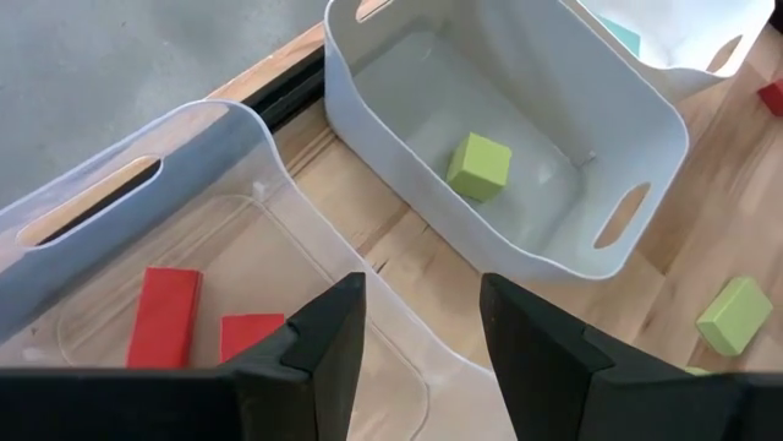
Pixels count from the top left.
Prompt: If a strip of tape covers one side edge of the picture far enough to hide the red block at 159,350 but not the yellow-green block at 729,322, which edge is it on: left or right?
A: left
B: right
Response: A: left

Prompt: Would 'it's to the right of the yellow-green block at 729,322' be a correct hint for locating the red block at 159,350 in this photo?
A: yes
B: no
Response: B: no

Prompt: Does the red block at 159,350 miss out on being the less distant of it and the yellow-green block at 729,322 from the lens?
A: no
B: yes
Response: A: no

